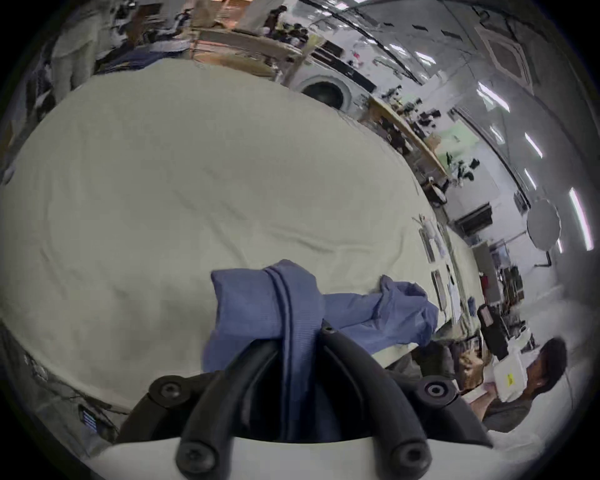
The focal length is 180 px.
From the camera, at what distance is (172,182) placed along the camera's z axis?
22.7 cm

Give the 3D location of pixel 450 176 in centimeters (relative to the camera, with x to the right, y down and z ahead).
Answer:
(331.5, -142.2, 284.7)

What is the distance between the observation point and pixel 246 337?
0.262ft

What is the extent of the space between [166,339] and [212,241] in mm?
145

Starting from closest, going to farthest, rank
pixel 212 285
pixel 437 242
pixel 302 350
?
pixel 302 350 → pixel 212 285 → pixel 437 242

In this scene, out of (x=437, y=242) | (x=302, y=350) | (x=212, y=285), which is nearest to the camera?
(x=302, y=350)

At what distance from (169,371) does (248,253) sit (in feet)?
0.65

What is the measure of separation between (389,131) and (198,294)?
5.01m

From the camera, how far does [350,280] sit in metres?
0.33

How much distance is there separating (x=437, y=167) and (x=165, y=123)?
242.9 cm

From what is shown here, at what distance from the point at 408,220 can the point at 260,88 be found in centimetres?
78.5

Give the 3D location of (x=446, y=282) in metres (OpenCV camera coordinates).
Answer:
(0.657, 0.191, 0.609)

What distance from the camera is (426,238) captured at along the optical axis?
2.077 feet

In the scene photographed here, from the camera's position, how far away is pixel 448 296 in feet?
1.87

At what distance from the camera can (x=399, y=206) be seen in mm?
603

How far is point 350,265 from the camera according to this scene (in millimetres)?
343

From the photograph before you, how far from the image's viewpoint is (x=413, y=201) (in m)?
0.74

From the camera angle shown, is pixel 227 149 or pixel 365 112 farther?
pixel 365 112

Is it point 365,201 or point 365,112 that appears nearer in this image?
point 365,201

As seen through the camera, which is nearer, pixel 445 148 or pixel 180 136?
pixel 180 136

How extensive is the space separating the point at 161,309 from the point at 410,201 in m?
0.91

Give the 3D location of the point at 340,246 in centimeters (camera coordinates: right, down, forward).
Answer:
(7.9, 1.2, 34.8)

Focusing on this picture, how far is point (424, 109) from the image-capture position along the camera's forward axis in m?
3.88
